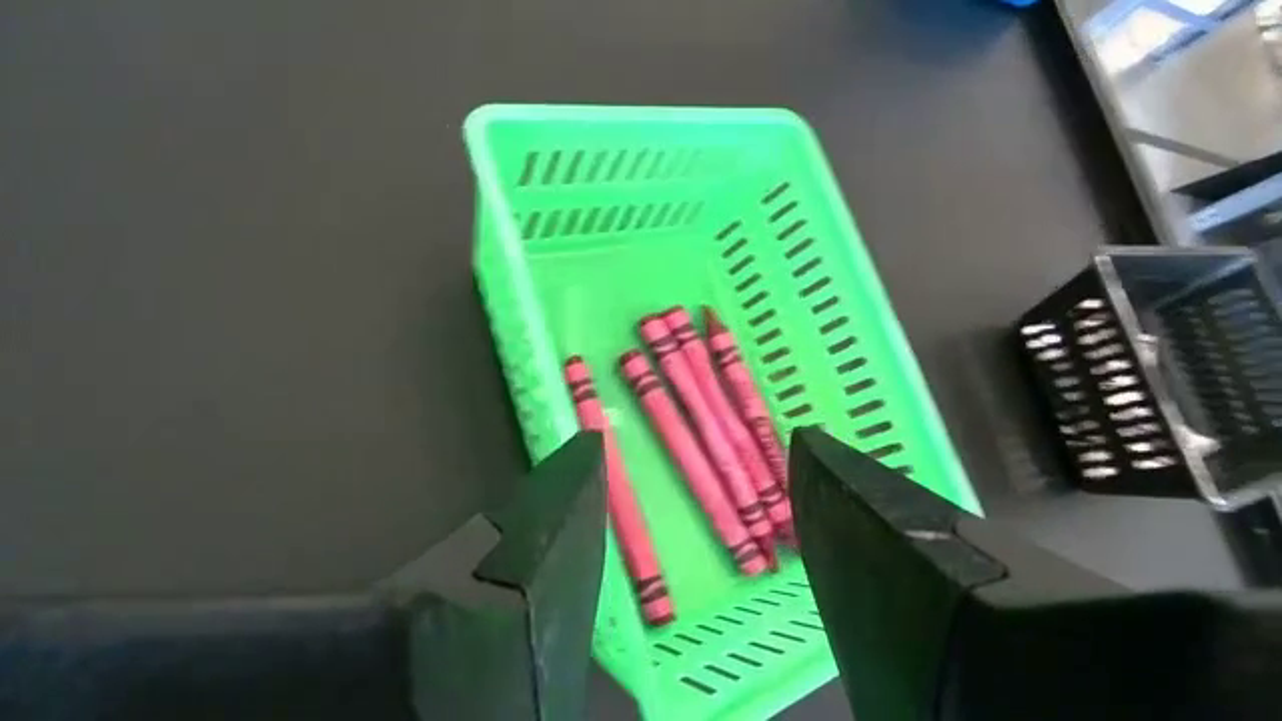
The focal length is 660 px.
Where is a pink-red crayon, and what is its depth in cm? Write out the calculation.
Pixel: (648, 387)
Endpoints: (627, 352), (757, 573)
Apparent size = √((757 - 627)² + (573 - 352)²) = 256 px
Actual size ≈ 8.0 cm
Depth = focal length · actual size / apparent size = 660 · 8.0 / 256 = 20.6 cm
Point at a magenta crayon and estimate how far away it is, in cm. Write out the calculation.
Pixel: (656, 333)
Endpoints: (647, 317), (774, 551)
Apparent size = √((774 - 647)² + (551 - 317)²) = 266 px
Actual size ≈ 8.6 cm
Depth = focal length · actual size / apparent size = 660 · 8.6 / 266 = 21.3 cm
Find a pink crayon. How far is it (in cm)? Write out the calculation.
Pixel: (768, 487)
Endpoints: (671, 308), (792, 534)
Apparent size = √((792 - 671)² + (534 - 308)²) = 256 px
Actual size ≈ 8.4 cm
Depth = focal length · actual size / apparent size = 660 · 8.4 / 256 = 21.7 cm
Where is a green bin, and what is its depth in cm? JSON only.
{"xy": [656, 209], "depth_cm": 21.7}
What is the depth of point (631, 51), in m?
0.270
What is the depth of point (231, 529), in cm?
15.4
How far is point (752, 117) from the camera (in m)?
0.196
